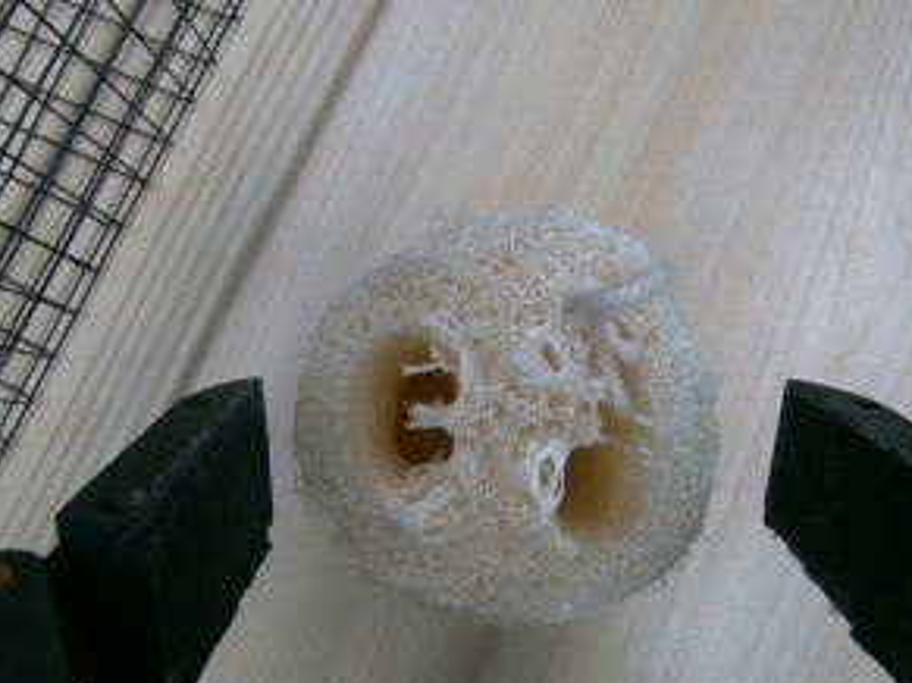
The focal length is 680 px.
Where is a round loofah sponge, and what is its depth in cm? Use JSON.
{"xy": [509, 430], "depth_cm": 9.6}
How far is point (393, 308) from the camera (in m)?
0.097
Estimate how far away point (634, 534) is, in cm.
9.3
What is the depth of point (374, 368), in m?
0.099
